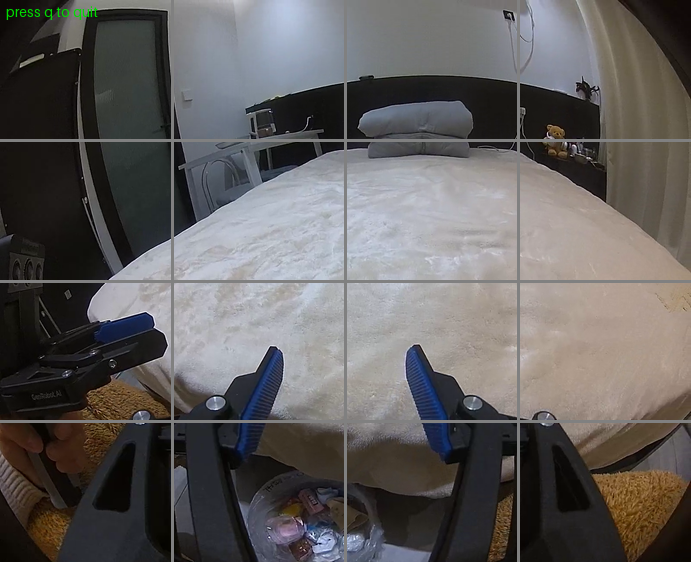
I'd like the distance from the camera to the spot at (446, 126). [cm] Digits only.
122.8
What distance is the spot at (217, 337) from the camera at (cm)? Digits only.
30.4
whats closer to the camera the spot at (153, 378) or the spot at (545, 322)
spot at (545, 322)
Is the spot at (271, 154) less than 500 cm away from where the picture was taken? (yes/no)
Yes.
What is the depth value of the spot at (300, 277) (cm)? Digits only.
36.1
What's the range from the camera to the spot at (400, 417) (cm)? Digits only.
20.3
